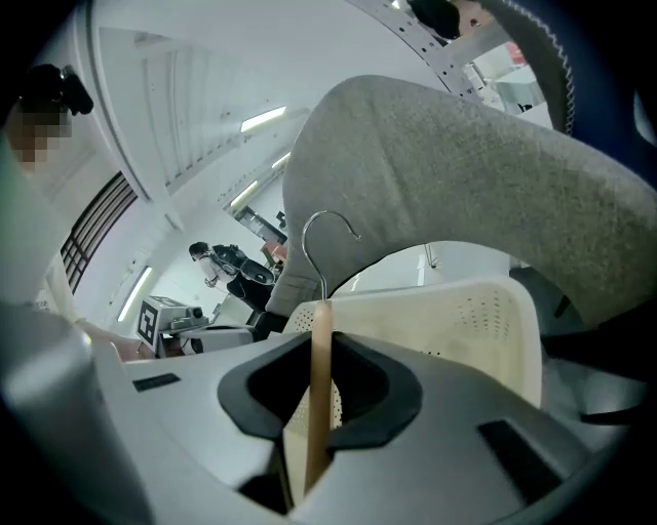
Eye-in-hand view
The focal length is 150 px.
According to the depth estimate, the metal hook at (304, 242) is 30 centimetres from the camera.
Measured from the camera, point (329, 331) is 10 centimetres away.
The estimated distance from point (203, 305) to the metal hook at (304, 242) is 360 centimetres.
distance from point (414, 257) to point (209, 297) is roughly 364 centimetres
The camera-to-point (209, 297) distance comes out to 278 centimetres.
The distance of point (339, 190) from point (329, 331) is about 21 centimetres.
